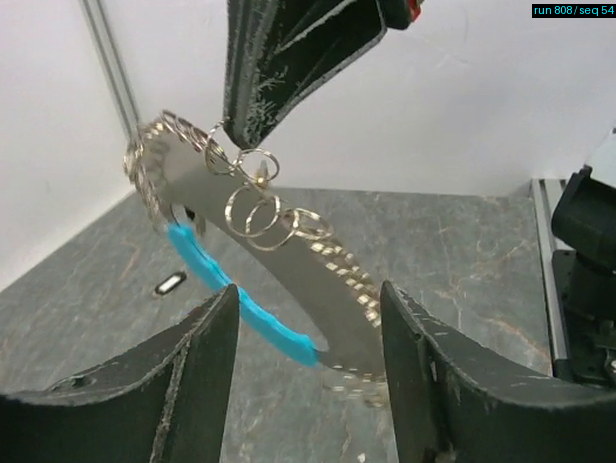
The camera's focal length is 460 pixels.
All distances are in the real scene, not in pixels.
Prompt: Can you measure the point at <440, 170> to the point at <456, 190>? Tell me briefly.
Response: Estimated: 48 mm.

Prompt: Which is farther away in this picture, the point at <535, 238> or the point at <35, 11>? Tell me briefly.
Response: The point at <35, 11> sits farther back.

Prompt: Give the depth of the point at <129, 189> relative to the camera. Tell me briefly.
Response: 903 mm from the camera.

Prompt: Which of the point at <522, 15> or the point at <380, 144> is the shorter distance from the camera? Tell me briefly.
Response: the point at <522, 15>

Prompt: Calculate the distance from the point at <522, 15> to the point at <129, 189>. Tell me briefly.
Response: Around 730 mm.

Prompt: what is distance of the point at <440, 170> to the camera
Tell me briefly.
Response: Around 756 mm.

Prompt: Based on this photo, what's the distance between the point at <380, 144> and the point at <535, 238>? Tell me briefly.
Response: roughly 290 mm

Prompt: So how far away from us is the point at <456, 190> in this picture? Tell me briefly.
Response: About 769 mm.

